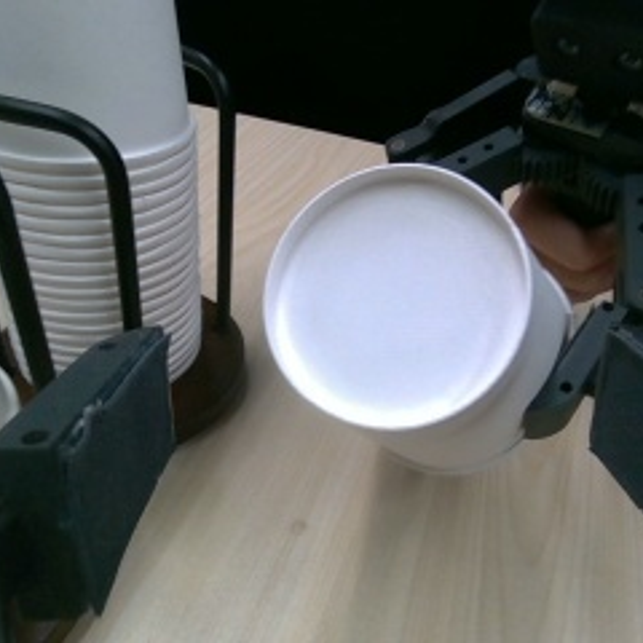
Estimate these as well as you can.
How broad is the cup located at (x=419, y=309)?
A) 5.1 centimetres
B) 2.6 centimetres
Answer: A)
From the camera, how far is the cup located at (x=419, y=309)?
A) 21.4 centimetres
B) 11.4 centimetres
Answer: B)
